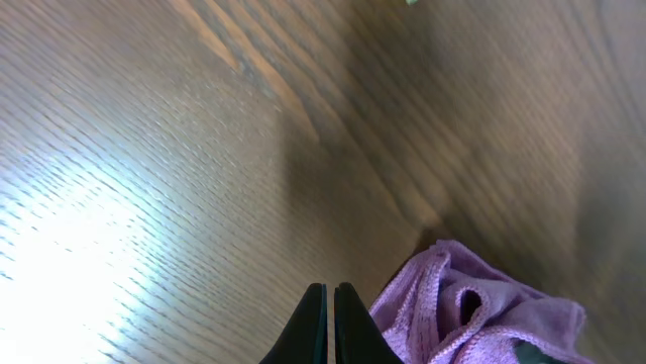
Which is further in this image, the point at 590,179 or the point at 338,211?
the point at 590,179

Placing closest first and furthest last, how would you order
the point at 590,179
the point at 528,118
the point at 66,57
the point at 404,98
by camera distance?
the point at 66,57
the point at 404,98
the point at 528,118
the point at 590,179

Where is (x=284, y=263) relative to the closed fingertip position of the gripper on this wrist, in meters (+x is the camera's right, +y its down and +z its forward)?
(-0.024, 0.016, 0.107)

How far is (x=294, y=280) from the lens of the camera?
205mm

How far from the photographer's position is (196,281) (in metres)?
0.187

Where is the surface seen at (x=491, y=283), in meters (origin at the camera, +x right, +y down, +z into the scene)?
(0.098, 0.060, 0.193)

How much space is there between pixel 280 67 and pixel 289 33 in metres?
0.020

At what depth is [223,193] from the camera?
0.613 feet

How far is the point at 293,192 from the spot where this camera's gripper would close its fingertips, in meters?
0.109

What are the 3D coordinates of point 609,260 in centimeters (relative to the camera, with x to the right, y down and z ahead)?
(25.8, 7.0, 29.5)

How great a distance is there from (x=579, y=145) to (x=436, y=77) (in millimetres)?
149

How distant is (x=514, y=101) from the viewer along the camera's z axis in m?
0.244

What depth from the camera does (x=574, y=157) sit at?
0.269 metres

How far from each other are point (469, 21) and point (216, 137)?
0.187 metres

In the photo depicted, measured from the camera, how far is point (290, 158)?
7.74 inches

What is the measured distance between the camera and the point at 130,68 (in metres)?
0.167

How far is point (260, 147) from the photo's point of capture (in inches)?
7.50

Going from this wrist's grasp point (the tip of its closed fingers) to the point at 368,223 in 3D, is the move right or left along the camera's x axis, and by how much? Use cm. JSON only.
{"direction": "right", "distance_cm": 3.0}

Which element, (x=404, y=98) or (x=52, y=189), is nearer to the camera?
(x=52, y=189)

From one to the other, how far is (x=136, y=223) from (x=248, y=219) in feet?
0.194

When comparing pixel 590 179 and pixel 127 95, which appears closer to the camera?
pixel 127 95

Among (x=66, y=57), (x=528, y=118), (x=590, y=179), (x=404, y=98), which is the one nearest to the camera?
(x=66, y=57)

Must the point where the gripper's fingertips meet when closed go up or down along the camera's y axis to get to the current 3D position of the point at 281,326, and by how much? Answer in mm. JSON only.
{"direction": "down", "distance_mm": 56}

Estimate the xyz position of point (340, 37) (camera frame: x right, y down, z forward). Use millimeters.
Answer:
(9, -88, 199)

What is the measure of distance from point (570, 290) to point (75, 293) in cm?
36.6

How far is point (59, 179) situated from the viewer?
0.162 meters

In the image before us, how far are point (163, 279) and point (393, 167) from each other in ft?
0.506
